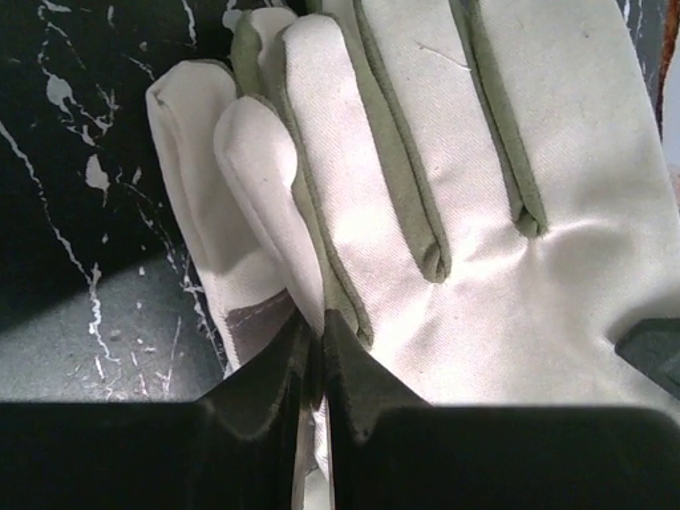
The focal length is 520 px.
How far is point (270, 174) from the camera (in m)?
0.117
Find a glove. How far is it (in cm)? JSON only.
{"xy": [464, 169], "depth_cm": 14.9}
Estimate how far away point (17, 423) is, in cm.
3.4
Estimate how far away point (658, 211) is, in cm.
13.9
